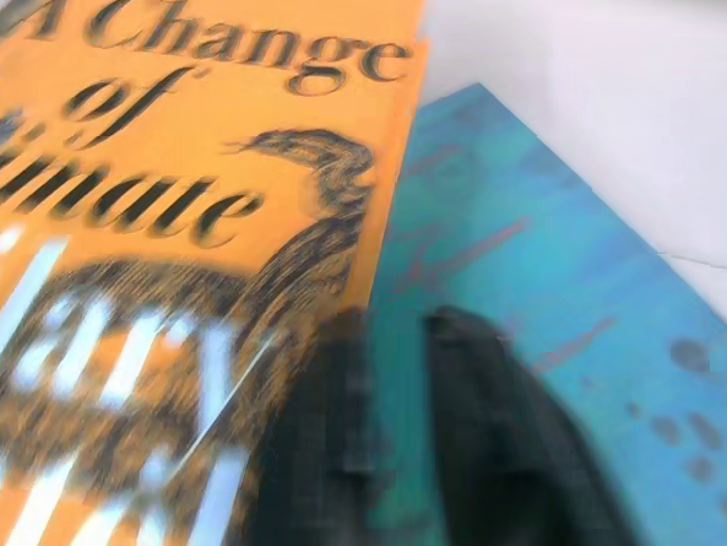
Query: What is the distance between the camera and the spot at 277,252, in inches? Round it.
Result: About 5 inches.
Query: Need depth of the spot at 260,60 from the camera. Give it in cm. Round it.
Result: About 15 centimeters.
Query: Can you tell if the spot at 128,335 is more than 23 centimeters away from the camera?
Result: No.
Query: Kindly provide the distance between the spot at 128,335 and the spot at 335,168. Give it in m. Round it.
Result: About 0.06 meters.
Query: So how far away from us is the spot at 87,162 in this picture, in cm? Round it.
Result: About 13 centimeters.
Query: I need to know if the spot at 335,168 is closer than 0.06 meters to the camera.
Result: No.
